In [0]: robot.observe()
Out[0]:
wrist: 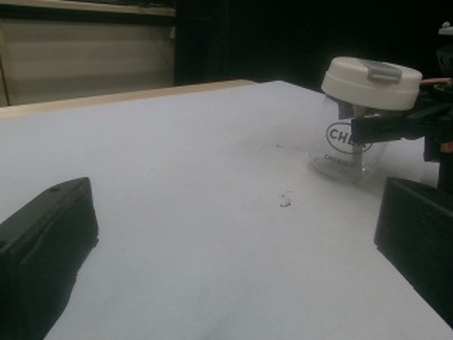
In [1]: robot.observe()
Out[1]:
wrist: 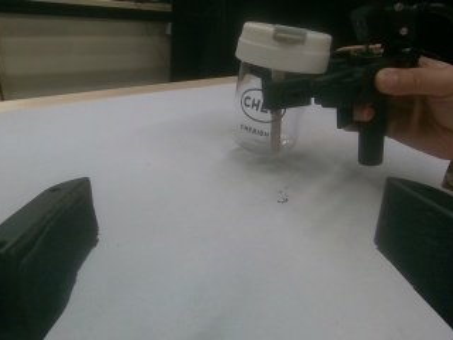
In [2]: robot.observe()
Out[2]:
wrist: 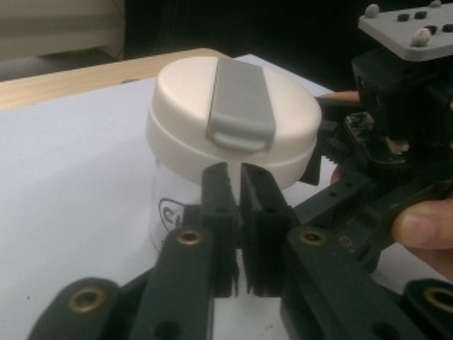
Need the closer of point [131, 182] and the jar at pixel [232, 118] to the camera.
the jar at pixel [232, 118]
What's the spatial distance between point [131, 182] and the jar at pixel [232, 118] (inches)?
6.2 inches
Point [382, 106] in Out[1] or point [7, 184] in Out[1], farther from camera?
point [382, 106] in Out[1]
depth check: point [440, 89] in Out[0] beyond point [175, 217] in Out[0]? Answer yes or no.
yes
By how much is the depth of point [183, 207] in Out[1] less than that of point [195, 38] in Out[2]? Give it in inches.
35.8 inches
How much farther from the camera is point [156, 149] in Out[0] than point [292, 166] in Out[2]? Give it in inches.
8.5 inches
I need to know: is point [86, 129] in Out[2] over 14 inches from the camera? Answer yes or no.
no
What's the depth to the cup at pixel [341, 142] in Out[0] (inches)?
12.3 inches
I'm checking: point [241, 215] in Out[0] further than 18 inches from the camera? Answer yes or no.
no
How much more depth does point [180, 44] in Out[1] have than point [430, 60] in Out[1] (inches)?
52.2 inches
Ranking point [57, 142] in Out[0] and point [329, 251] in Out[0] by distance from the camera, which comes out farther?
point [57, 142] in Out[0]
